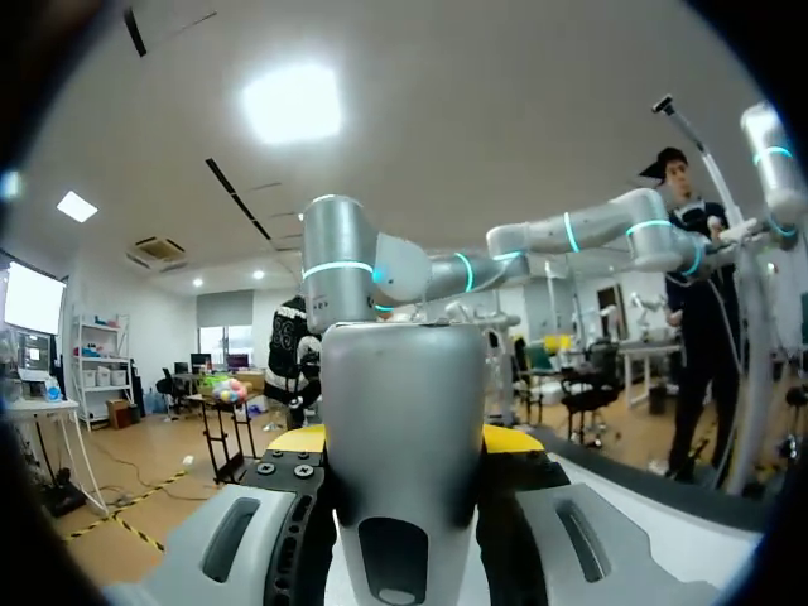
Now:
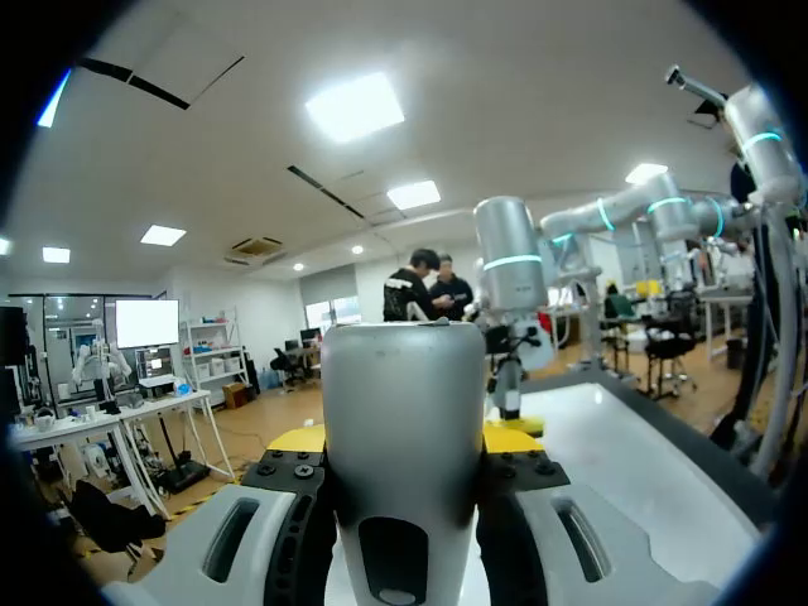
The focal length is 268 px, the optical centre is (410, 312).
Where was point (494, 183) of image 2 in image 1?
[411, 221]
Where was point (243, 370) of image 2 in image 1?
[128, 386]
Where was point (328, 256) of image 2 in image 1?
[229, 277]
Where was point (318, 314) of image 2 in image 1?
[211, 340]
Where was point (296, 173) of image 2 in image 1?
[212, 169]
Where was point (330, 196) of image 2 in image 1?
[240, 206]
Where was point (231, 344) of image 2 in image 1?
[120, 354]
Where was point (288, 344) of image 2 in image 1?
[177, 366]
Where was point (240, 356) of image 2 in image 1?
[127, 370]
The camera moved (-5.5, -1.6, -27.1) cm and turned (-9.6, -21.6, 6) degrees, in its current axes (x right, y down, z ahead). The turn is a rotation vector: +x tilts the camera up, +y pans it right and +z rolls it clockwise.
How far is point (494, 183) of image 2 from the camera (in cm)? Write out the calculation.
In image 1: (411, 221)
Lens distortion: too large to triangulate
Estimated depth ≈ 320.5 cm
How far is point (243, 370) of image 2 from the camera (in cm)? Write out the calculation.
In image 1: (128, 386)
Lens distortion: too large to triangulate
Estimated depth ≈ 409.5 cm
